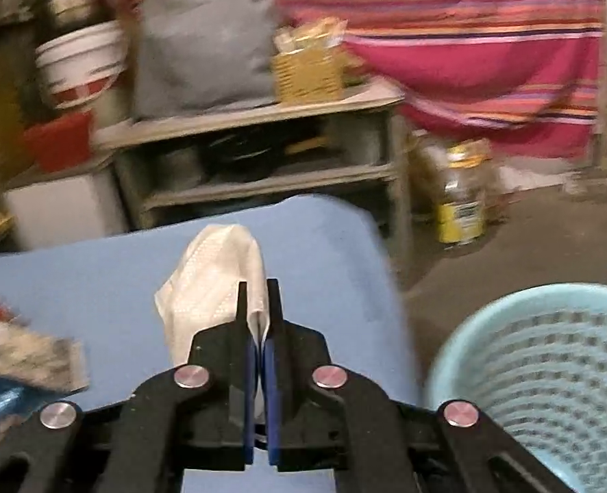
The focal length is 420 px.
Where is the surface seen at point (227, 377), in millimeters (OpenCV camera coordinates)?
(-15, 27, 83)

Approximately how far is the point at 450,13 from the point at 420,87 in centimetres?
28.2

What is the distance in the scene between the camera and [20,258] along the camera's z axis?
0.589 metres

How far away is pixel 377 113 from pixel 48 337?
2.936 feet

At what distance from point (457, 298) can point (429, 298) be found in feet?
0.271

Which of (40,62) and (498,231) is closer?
(40,62)

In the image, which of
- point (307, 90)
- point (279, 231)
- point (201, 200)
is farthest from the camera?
point (201, 200)

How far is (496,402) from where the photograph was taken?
0.385 m

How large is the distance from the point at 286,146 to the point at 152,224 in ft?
1.462

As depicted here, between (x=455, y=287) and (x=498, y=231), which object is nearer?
(x=455, y=287)

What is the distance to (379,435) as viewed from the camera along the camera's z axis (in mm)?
67

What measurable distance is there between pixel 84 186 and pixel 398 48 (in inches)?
41.17

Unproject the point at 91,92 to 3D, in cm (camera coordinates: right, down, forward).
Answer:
(-64.2, -46.2, 110.8)

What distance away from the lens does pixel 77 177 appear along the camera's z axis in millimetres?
967

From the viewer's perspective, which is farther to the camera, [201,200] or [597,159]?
[597,159]

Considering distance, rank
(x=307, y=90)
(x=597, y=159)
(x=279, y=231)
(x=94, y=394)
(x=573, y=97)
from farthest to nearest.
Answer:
(x=597, y=159) > (x=573, y=97) > (x=307, y=90) > (x=279, y=231) > (x=94, y=394)

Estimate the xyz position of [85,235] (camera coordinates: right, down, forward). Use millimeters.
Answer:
(-592, -17, 1047)

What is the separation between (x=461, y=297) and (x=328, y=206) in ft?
2.343

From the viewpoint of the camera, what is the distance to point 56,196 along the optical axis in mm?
985

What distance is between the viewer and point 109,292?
48.6 centimetres

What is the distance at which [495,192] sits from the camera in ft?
4.705

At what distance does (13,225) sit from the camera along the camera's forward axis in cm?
100.3

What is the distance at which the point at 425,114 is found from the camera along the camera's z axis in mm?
1350
